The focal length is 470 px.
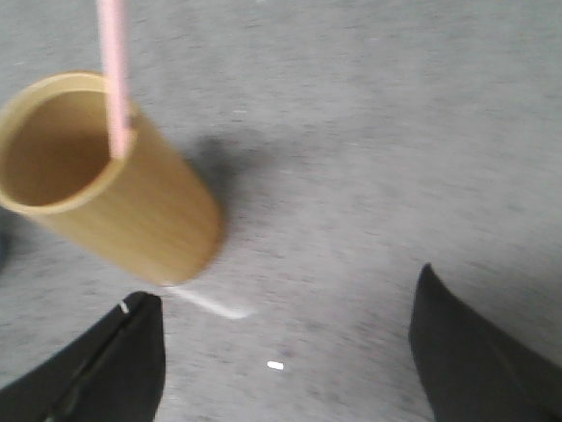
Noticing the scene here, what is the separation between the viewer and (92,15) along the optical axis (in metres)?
0.47

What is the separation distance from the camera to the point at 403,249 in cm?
30.6

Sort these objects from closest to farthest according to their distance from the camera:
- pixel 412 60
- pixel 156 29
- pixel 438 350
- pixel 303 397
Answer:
pixel 438 350
pixel 303 397
pixel 412 60
pixel 156 29

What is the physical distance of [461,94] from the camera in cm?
34.1

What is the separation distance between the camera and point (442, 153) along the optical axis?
0.33m

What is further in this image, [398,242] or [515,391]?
[398,242]

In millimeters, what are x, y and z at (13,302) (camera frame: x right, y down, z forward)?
(-199, 67, 356)

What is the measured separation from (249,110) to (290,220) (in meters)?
0.10

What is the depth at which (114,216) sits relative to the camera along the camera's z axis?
0.764 feet

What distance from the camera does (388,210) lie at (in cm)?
31.9

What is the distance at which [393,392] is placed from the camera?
0.28 metres

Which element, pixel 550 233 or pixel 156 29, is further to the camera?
pixel 156 29

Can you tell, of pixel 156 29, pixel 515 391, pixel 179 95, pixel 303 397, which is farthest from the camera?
pixel 156 29

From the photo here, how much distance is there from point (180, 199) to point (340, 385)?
143 millimetres

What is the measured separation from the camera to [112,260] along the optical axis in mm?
281

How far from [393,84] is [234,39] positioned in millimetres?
148

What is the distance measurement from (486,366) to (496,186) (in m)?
0.26

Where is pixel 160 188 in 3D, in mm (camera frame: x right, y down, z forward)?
(-64, -12, 249)

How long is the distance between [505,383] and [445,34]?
1.141ft

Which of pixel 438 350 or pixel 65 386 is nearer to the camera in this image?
pixel 65 386

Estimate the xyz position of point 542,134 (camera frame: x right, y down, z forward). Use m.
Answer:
(0.173, -0.051, 0.316)

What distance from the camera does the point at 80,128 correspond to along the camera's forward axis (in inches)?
10.71

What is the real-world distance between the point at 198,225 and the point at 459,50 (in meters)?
0.23
